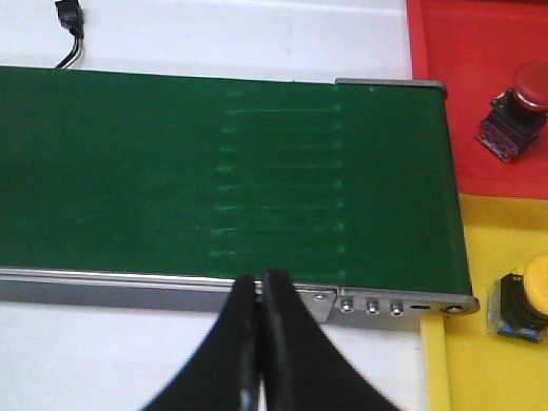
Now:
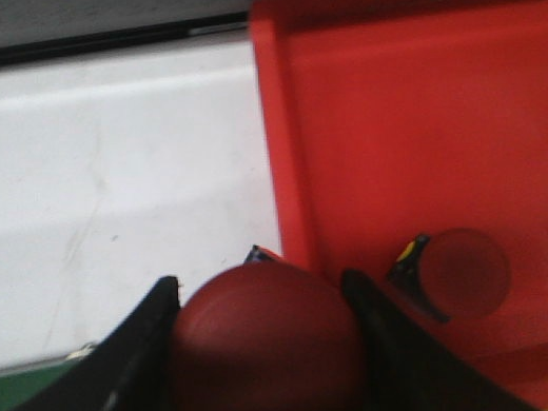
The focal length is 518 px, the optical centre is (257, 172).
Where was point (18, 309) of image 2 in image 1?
hidden
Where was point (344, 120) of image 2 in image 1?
[455, 47]
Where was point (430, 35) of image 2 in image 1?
[519, 13]
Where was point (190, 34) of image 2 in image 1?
out of view
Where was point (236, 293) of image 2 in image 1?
moved
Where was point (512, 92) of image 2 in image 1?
out of view
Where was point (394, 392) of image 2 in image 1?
on the gripper
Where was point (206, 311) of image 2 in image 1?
moved
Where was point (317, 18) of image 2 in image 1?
out of view
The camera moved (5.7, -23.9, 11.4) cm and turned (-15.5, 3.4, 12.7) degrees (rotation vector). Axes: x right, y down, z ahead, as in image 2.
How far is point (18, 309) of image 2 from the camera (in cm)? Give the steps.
In image 1: hidden, so can't triangulate
Estimated depth ≈ 29.4 cm
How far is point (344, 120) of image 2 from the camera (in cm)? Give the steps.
In image 1: (455, 47)
Lens distortion: small
With the camera's turn undone = (455, 47) rotated by (15.5, -3.4, -12.7) degrees = (391, -154)
Shift in y = -154 - 120 = -274 px
Pixels from centre = -154 - 172 = -326 px
Depth = (focal length · move down - pixels from centre · move ahead) / shift = (518 · (-23.9) - (-326) · 11.4) / (-274) = (-12380.2 - (-3716.4)) / (-274) = -8663.8 / (-274) = 31.6 cm
